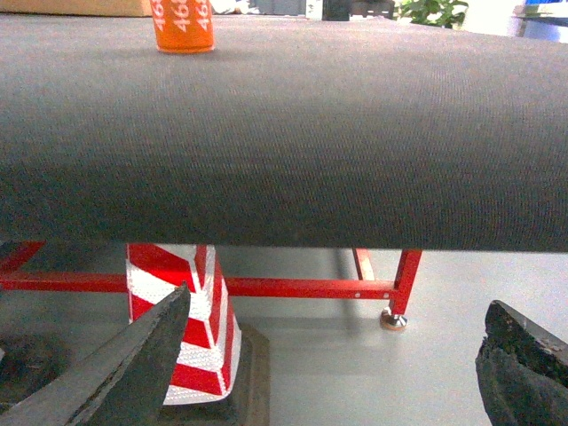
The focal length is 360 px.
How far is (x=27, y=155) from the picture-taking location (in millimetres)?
160

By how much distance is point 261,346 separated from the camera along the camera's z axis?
918mm

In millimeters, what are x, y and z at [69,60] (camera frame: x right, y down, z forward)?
(-153, -111, 245)

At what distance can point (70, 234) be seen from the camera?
0.569 ft

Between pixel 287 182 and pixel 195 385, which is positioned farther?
pixel 195 385

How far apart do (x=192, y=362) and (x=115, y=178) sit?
0.615 metres

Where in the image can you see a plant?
[432,10]

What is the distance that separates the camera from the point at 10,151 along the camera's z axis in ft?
0.524

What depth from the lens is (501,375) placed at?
87mm

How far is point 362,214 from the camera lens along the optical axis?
162mm

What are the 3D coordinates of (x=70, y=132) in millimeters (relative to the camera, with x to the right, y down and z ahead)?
(-103, -41, 165)

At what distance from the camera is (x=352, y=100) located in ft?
0.614

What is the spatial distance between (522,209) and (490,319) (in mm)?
84

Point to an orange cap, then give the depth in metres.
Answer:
[183,27], 0.275 metres

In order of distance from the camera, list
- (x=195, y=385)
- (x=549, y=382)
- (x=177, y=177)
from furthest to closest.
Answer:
(x=195, y=385), (x=177, y=177), (x=549, y=382)

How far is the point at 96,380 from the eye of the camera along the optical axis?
2.66 inches

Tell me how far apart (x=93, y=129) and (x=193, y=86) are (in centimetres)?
5.9

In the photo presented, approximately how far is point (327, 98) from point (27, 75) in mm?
178
